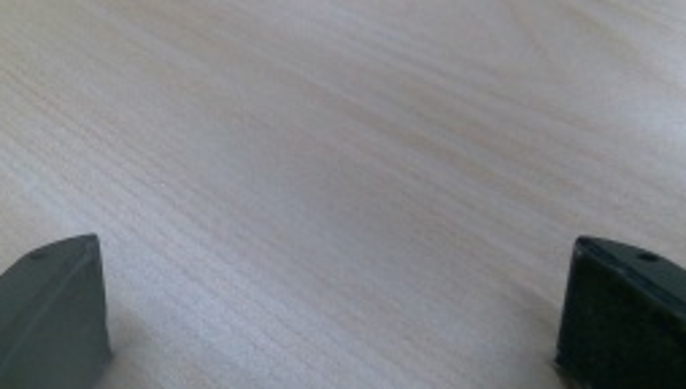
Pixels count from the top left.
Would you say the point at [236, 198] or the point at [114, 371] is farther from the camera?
point at [236, 198]
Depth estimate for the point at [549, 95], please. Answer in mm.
140
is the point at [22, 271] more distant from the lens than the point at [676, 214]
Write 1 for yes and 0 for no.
0
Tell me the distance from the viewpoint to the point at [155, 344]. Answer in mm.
101
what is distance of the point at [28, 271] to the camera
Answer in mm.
74
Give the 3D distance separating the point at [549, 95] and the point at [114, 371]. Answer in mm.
110
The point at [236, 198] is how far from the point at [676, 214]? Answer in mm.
89
